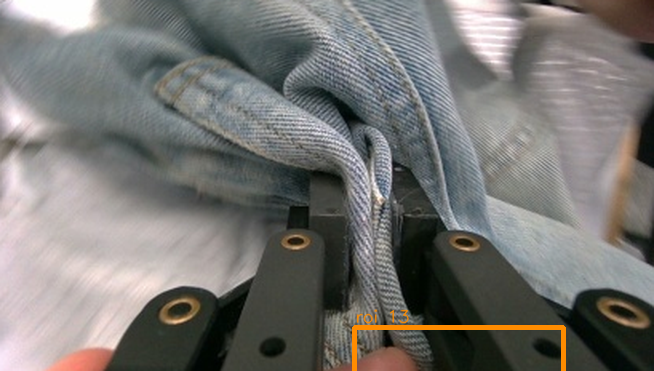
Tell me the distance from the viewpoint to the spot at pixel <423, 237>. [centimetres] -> ~8.1 cm
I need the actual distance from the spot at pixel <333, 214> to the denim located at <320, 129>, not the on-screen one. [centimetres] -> ~2.4 cm
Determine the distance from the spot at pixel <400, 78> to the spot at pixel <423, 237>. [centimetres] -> ~4.1 cm
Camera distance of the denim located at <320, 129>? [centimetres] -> ~8.9 cm
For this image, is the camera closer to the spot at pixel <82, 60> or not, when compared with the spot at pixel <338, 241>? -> no
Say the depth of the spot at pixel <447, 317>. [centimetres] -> ~7.2 cm
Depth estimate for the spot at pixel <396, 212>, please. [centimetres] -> ~8.3 cm
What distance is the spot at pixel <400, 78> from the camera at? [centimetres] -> ~9.1 cm
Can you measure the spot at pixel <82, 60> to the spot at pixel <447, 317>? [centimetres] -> ~12.9 cm
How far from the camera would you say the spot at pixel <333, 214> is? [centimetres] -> ~8.0 cm
